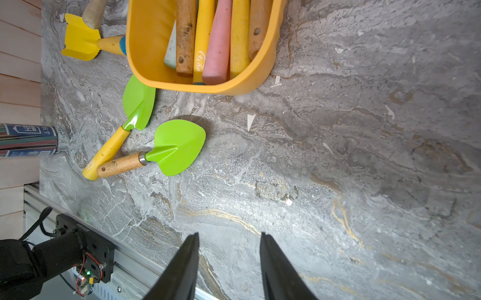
<question>Along the approach axis only, how far from the fingertips to the wooden handle at pixel (122,164), in cm? Return JSON.</question>
<answer>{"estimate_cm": 15.4}</answer>
<question>Quick one: is the yellow handle at pixel (112,146) leftward of the tool tip? Return JSON.</question>
<answer>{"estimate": true}</answer>
<question>Report the yellow scoop at pixel (81,39)'s offset above or below the gripper's aim line in the tool frame. I need it in cm. Return JSON. Count down as positive.</question>
<answer>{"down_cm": -11.8}</answer>
<question>how far ahead along the gripper direction is the yellow scoop at pixel (81,39)
I need it in cm. Return JSON.</question>
<answer>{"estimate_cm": 30.0}</answer>
<question>Tell me whether the yellow scoop at pixel (81,39) is left or right of the end effector. Return JSON.</question>
<answer>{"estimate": "left"}</answer>
